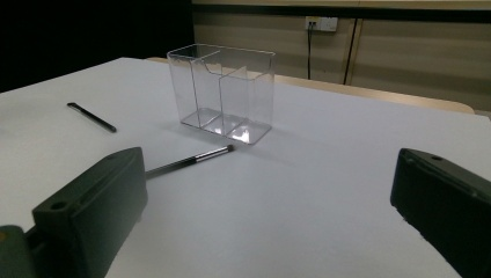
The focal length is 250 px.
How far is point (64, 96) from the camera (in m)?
0.469
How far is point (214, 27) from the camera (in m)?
1.666
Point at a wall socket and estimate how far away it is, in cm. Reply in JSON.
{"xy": [324, 23], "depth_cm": 135.4}
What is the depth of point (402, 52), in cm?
127.4
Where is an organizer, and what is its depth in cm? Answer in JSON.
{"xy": [222, 75], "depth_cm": 28.3}
